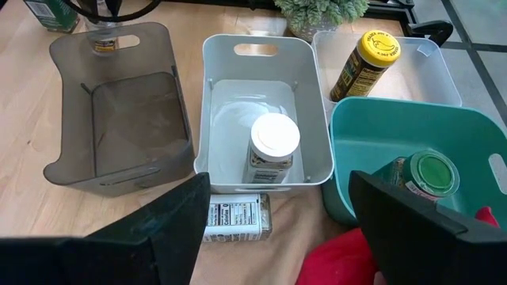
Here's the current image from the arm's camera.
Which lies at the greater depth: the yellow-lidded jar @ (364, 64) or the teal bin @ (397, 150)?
The teal bin.
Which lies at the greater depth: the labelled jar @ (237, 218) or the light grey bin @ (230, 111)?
The light grey bin.
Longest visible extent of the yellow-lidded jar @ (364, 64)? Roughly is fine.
113 millimetres.
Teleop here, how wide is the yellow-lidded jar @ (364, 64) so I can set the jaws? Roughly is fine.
46 millimetres.
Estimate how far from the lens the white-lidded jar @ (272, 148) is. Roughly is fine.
227 millimetres.
